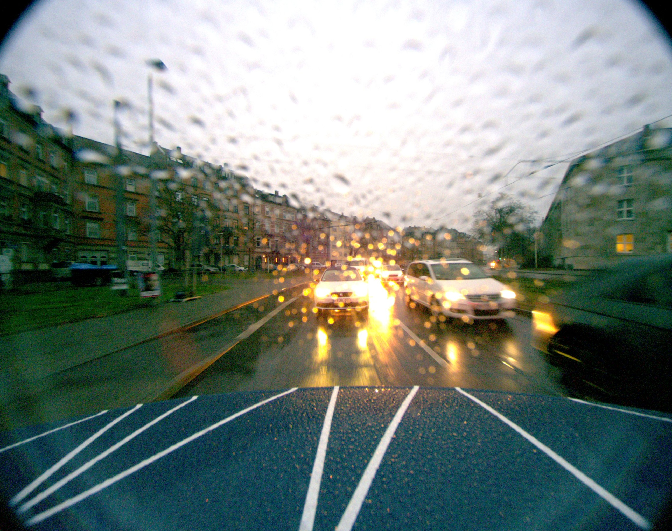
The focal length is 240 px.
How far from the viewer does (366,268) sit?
30.3m

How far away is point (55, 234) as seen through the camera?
25.3m

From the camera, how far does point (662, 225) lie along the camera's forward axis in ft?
75.4

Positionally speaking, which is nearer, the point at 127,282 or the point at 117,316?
the point at 117,316

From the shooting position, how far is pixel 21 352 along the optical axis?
4350 millimetres

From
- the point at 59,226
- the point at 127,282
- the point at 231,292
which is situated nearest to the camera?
the point at 127,282

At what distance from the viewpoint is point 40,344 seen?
472 centimetres

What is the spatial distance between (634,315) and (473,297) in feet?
12.1

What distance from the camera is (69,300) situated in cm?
1021

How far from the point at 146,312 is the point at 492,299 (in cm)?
1032

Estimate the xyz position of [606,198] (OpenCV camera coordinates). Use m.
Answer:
(28.71, -7.38, 25.21)

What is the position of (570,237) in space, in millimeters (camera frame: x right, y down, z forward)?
(29322, -3813, 29636)

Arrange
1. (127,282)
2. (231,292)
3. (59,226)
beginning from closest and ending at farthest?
(127,282), (231,292), (59,226)

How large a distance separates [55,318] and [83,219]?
36.6 meters

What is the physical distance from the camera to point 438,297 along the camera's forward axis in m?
6.05

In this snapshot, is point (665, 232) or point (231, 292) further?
point (665, 232)

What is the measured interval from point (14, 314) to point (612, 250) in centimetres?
4340

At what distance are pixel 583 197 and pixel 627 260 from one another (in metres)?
7.66

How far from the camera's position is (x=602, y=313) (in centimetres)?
220

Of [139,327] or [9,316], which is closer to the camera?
[139,327]

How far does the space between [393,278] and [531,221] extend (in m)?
54.2

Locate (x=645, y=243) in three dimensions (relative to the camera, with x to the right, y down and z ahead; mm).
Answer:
(30869, -2476, 23638)

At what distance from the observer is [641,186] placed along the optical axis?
77.8ft
